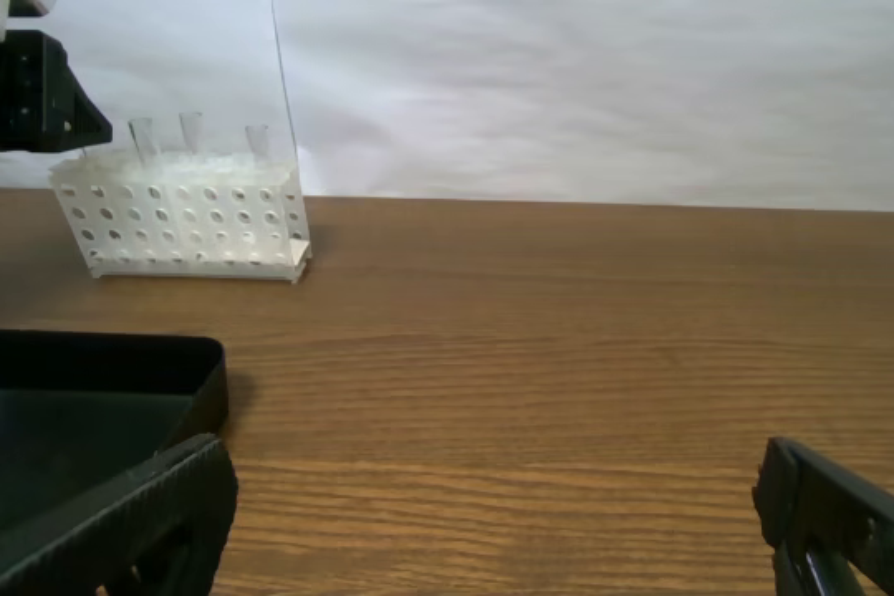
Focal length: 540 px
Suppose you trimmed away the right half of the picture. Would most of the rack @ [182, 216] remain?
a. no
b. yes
b

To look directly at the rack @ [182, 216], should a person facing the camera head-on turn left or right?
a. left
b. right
b

